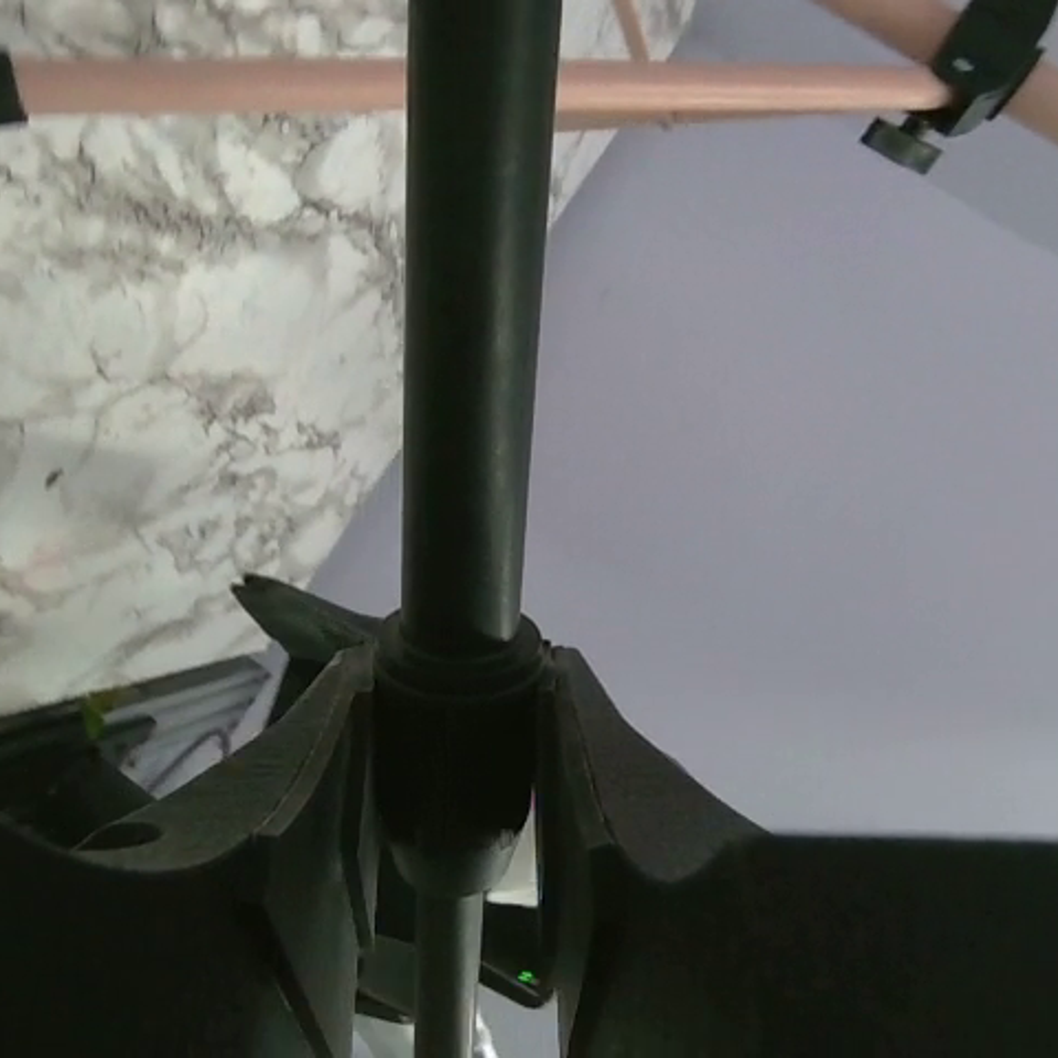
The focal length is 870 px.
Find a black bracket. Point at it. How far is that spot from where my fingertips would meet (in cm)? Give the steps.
Where the fingertips would meet: at (459, 649), depth ≈ 14.9 cm
Black bracket: at (988, 56), depth ≈ 28.3 cm
Ahead = object depth - fingertip depth = 28.3 - 14.9 = 13.4 cm
Right of the fingertips ≈ 16.9 cm
Down from the fingertips ≈ -17.9 cm
Straight-line distance = √(ahead² + right² + down²) = √(13.4² + 16.9² + (-17.9)²) = 28.0 cm
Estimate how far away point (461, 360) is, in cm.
10.3
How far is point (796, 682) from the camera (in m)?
0.795
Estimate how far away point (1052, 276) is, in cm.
78.4
